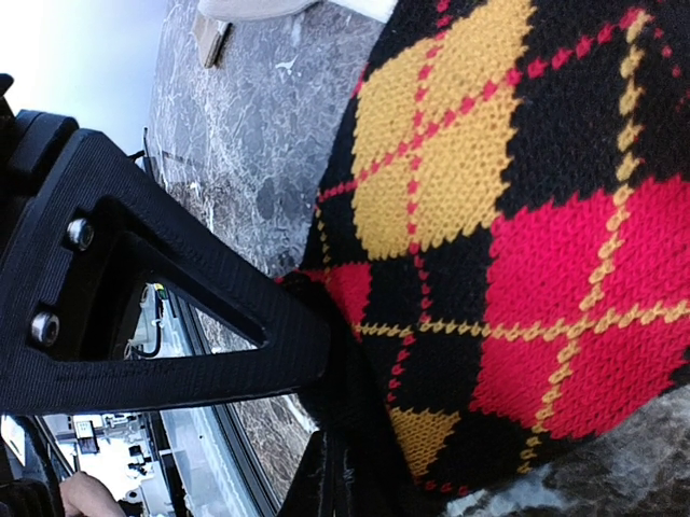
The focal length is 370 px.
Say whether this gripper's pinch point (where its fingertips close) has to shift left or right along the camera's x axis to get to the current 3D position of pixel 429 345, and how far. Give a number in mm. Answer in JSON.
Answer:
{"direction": "right", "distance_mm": 17}

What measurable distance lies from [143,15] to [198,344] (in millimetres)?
541

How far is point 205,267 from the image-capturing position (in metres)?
0.08

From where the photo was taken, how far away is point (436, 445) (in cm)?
6.4

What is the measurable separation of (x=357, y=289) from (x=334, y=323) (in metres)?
0.01

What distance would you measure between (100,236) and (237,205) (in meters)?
0.09

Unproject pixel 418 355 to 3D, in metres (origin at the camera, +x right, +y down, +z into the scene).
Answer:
(0.016, 0.018, 0.068)

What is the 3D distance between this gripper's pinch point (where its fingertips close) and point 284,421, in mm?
53

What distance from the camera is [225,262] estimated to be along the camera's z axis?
84 mm

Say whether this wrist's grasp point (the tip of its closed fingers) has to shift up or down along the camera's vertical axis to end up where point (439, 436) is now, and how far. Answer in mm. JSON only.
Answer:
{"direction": "up", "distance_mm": 18}

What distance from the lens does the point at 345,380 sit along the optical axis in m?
0.09

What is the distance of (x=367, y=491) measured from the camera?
0.210 ft

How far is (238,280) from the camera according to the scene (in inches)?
3.32

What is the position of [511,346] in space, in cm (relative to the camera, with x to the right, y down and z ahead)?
(2.6, 1.3, 4.9)

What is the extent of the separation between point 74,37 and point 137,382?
0.64 metres

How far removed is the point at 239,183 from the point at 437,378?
12.7cm

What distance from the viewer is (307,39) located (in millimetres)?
106

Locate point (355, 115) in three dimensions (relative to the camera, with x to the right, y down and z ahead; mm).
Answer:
(4, -26, 63)

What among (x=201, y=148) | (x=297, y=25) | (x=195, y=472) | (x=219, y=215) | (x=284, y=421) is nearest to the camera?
(x=297, y=25)

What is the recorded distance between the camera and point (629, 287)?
0.03 meters

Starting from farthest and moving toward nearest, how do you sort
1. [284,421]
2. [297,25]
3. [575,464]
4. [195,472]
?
[195,472]
[284,421]
[297,25]
[575,464]

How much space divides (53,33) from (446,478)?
69.5cm

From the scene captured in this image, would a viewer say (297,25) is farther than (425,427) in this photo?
Yes

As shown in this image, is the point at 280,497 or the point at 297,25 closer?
the point at 297,25

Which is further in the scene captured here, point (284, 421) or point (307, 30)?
point (284, 421)

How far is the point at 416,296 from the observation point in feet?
0.22

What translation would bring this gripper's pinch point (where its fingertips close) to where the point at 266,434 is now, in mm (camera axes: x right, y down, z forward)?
(-33, 31, 66)
